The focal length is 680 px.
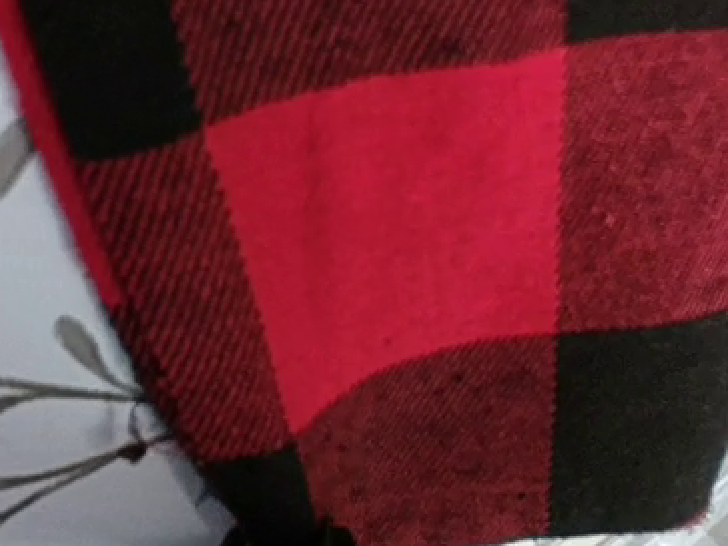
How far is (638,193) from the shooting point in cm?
7.8

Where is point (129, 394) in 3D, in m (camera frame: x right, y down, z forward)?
(-0.025, 0.013, 0.070)

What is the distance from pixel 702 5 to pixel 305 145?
4.8 centimetres

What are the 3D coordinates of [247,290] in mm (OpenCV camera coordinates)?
(-11, 2, 66)

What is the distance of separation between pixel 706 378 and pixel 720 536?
30.2 cm

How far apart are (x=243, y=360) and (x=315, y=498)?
0.028m

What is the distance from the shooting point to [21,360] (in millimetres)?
61

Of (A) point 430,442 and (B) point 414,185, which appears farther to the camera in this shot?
(A) point 430,442

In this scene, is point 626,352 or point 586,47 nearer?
point 586,47

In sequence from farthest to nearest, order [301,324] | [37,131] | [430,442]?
1. [430,442]
2. [301,324]
3. [37,131]

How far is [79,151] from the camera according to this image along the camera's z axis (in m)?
0.052

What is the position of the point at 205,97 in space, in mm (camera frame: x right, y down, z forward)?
(-13, -14, 53)

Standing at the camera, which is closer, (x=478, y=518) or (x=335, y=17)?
(x=335, y=17)

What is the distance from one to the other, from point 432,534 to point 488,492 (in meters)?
0.011

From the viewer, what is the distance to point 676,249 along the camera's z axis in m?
0.082

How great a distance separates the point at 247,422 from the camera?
0.245 feet

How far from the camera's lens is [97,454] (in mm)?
72

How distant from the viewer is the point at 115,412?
7.0 centimetres

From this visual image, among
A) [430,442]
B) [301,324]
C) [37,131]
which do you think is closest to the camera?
[37,131]

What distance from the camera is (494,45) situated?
63 millimetres

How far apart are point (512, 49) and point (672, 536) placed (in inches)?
9.50

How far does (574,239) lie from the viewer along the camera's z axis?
0.262ft

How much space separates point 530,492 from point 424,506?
17 millimetres
